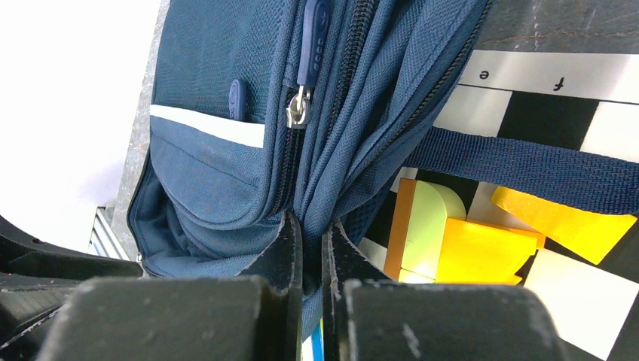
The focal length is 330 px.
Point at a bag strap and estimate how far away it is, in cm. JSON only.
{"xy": [527, 169], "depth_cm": 16.4}
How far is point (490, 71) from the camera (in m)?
0.183
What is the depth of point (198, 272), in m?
0.184
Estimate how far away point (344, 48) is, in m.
0.110
